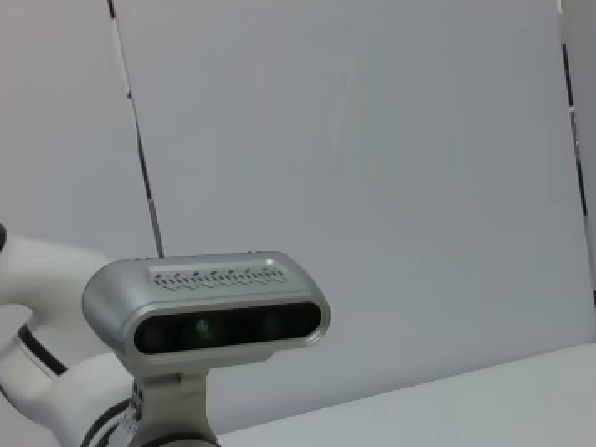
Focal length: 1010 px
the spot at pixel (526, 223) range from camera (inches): 37.8
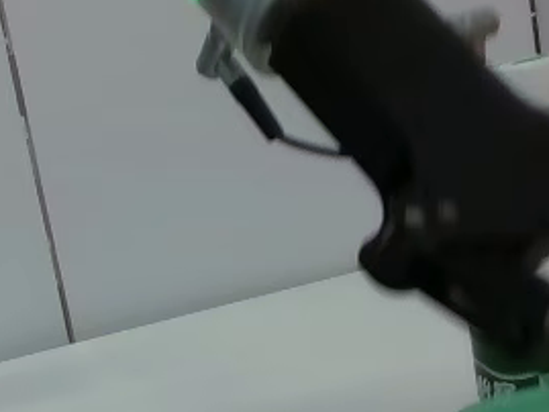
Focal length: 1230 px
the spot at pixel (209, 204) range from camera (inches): 36.4
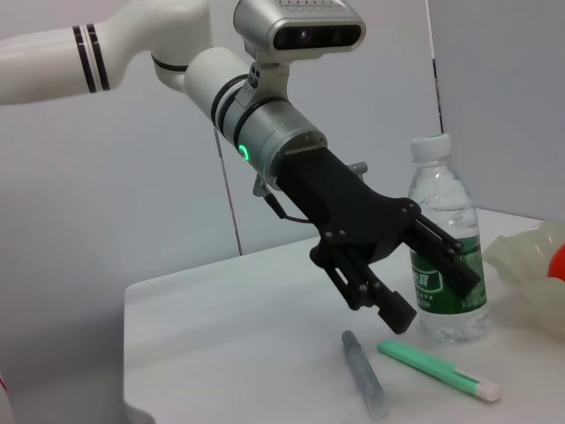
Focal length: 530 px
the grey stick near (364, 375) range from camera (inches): 16.7
